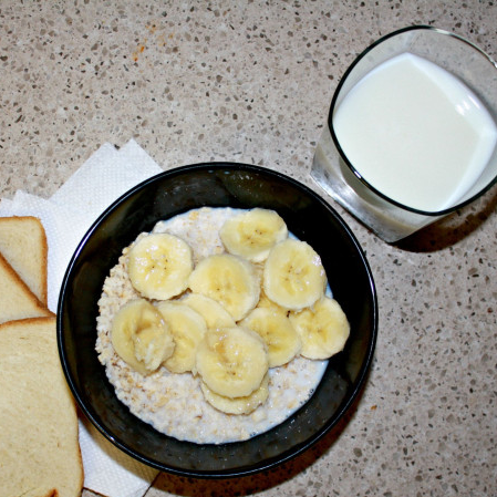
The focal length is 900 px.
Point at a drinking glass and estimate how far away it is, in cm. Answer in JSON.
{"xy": [468, 74], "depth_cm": 44.7}
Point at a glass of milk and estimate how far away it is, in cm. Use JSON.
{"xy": [417, 131], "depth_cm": 44.3}
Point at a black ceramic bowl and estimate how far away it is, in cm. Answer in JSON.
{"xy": [169, 205], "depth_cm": 45.9}
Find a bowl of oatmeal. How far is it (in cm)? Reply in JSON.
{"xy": [179, 393], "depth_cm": 44.1}
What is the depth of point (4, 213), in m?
0.485
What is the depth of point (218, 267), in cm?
42.9
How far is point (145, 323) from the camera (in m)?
0.422
